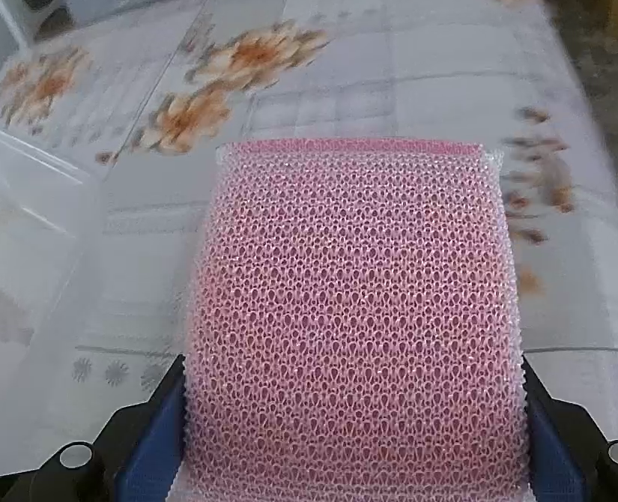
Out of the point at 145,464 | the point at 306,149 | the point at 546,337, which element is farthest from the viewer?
the point at 546,337

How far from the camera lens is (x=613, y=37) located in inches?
39.29

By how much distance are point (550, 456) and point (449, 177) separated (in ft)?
0.24

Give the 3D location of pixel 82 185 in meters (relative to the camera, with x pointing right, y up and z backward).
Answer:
(-0.144, 0.041, -0.266)

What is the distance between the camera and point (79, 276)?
223 mm

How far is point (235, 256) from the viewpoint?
0.385 feet

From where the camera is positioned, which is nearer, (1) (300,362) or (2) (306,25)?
(1) (300,362)

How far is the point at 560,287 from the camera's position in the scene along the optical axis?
0.17 metres

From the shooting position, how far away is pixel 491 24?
0.944 ft

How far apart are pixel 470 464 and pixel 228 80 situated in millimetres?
279

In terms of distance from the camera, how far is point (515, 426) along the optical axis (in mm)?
88

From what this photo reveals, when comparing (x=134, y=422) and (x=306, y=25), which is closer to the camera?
(x=134, y=422)

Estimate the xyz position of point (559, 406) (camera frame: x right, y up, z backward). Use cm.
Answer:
(5.2, -3.3, -8.3)

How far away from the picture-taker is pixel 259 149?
0.13 meters

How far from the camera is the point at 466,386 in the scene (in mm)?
94

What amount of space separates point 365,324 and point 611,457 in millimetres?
61

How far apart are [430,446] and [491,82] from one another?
0.23 meters
